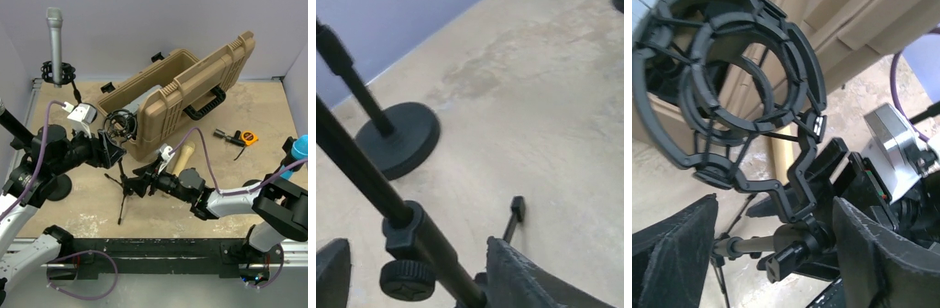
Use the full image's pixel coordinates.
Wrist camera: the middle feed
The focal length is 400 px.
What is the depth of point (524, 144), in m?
0.371
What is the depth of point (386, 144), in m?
0.435
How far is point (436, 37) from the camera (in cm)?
56.3
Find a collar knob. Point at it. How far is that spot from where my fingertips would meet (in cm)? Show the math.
Where the fingertips would meet: pixel (415, 269), depth ≈ 14.8 cm
Collar knob: pixel (408, 281), depth ≈ 15.2 cm
Forward = object depth - fingertip depth = 15.2 - 14.8 = 0.4 cm
Right of the fingertips ≈ -0.3 cm
Down from the fingertips ≈ 0.5 cm
Distance = √(forward² + right² + down²) = √(0.4² + (-0.3)² + 0.5²) = 0.7 cm
